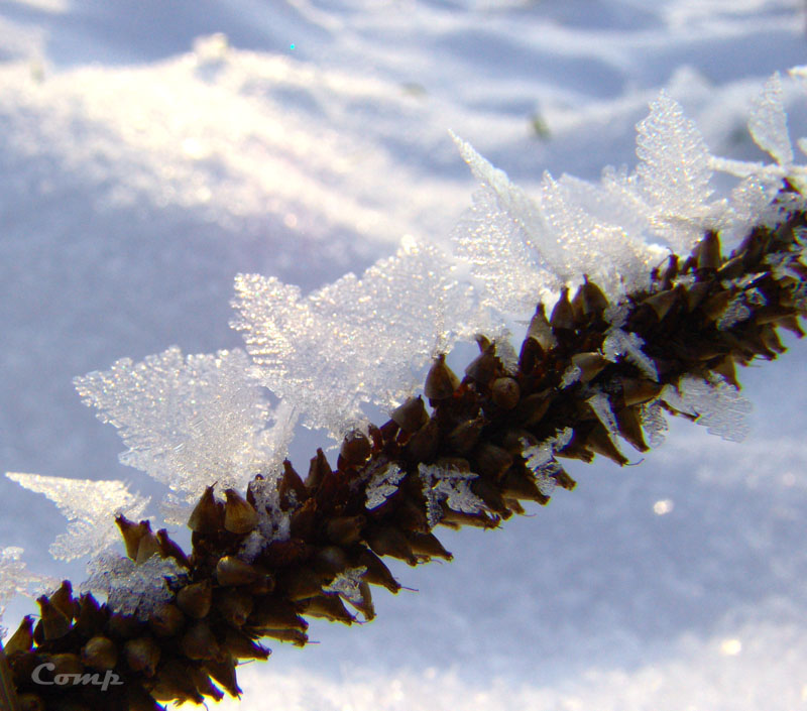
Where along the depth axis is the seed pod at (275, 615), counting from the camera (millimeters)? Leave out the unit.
46
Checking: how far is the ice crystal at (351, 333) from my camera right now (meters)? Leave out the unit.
0.056
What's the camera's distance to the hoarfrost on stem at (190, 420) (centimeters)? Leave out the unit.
5.3
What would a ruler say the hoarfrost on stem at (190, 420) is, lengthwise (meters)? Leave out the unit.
0.013
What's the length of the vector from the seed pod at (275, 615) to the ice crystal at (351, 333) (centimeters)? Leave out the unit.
1.8
